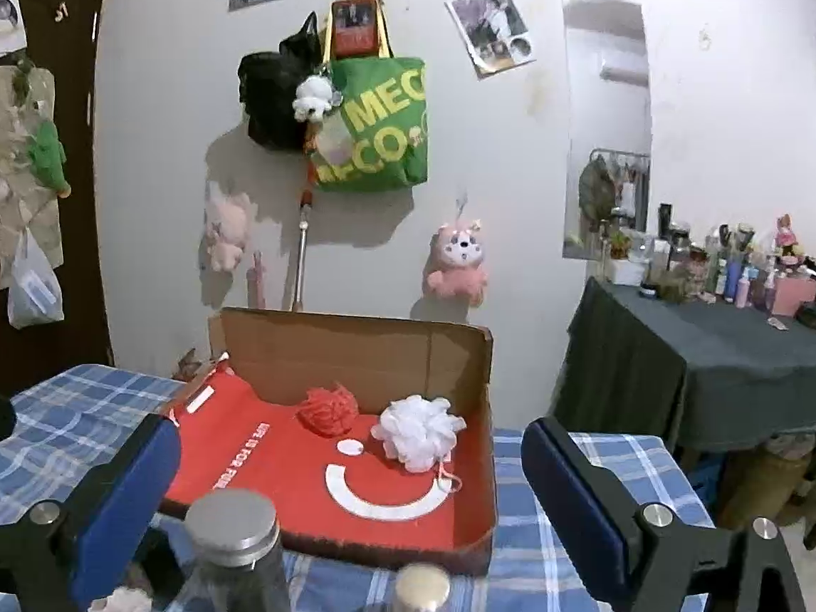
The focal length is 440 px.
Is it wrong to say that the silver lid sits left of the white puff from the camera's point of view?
no
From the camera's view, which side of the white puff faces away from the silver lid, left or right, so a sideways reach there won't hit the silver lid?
right
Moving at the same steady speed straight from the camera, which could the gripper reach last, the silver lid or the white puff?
the white puff
